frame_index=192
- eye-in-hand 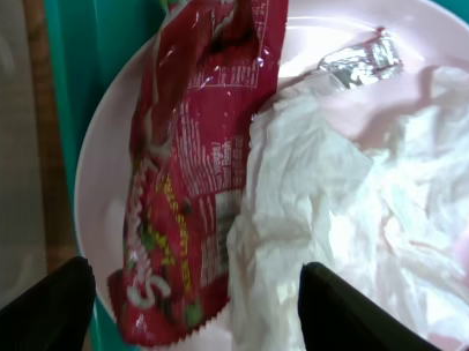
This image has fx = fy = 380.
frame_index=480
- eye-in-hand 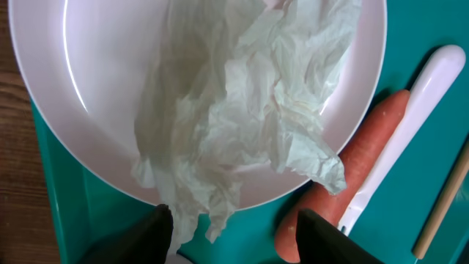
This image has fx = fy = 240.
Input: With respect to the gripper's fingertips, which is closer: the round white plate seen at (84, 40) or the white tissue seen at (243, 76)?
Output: the white tissue
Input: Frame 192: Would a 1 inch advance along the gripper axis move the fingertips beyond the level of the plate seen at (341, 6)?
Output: no
